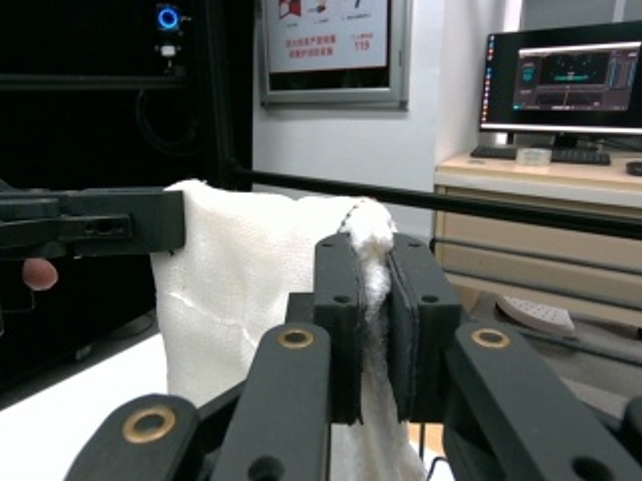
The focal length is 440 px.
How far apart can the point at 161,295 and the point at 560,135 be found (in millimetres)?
1717

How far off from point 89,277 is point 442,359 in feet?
5.716

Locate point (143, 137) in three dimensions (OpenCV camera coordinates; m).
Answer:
(-0.608, -0.355, 1.506)

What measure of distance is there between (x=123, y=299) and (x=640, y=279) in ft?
5.764

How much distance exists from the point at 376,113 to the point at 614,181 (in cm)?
74.3

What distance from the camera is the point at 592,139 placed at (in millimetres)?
1579

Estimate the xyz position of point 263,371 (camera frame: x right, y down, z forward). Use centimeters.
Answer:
(-0.8, 1.8, 6.1)

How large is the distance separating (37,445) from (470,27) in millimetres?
1596

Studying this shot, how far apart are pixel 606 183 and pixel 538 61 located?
60.5 centimetres

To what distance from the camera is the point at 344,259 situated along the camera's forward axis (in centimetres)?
9.2

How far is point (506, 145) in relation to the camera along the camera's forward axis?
1.754 meters

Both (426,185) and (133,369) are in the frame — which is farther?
(426,185)

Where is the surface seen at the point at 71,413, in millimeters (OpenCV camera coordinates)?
(-301, 209, 528)

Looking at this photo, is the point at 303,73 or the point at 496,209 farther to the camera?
the point at 303,73

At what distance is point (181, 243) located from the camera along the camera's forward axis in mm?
173

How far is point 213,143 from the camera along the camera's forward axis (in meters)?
1.553

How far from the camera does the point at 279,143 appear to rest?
1.778m

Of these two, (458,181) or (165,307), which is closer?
(165,307)

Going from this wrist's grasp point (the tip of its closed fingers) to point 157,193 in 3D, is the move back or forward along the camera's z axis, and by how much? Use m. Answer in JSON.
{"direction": "forward", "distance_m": 0.053}

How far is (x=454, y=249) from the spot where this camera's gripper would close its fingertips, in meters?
1.471

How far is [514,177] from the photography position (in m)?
1.281

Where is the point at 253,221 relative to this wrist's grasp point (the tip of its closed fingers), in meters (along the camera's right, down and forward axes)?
(-0.036, -0.014, 0.051)

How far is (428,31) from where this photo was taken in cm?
131.3

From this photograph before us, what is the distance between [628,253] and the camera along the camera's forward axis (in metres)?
1.188

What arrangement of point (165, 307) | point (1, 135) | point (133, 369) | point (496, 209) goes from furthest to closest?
point (1, 135) > point (496, 209) > point (133, 369) > point (165, 307)

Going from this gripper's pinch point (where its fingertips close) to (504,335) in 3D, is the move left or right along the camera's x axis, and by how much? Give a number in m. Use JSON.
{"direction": "right", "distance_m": 0.018}

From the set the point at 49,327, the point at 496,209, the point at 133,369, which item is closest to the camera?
the point at 133,369
